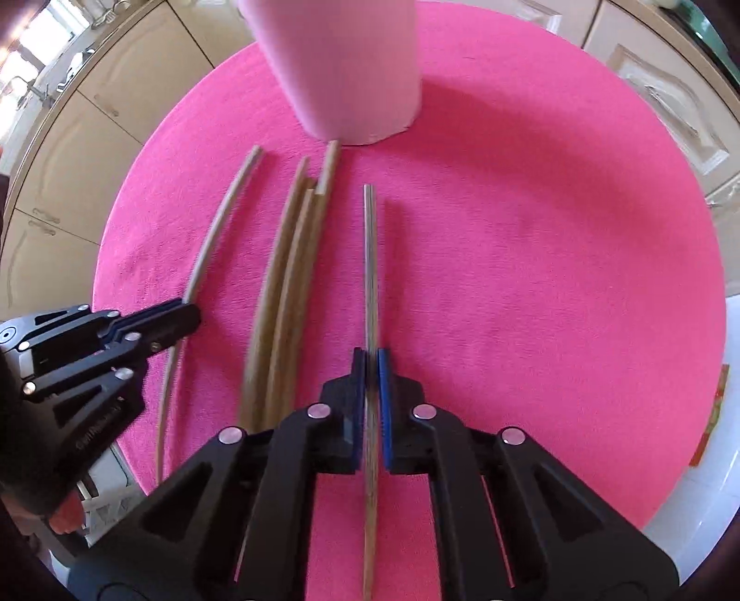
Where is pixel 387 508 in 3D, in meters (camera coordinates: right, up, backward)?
(0.007, -0.110, -0.108)

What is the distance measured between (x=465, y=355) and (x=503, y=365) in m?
0.019

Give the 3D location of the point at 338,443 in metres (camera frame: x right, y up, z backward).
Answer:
(-0.009, -0.043, -0.069)

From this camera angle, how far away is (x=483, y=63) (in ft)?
0.497

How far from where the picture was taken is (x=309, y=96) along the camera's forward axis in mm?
113

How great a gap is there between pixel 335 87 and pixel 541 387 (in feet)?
0.547

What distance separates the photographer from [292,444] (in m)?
0.062

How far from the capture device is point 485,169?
13.5 centimetres

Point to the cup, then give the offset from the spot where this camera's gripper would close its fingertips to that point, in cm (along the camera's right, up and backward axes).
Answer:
[351,69], offset (-1.0, 12.6, 3.5)

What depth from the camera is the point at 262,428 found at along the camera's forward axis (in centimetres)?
12.0

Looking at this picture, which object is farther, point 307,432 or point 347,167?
point 347,167

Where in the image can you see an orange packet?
(712, 416)

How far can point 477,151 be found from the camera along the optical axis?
13.7 cm

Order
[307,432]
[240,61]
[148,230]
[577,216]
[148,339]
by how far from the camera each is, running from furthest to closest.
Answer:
1. [240,61]
2. [148,230]
3. [577,216]
4. [148,339]
5. [307,432]

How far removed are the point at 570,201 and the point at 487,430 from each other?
12.7 cm

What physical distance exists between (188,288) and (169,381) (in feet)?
0.192

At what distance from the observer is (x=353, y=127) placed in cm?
13.2

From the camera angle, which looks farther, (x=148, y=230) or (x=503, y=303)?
(x=148, y=230)

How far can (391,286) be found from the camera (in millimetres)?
129
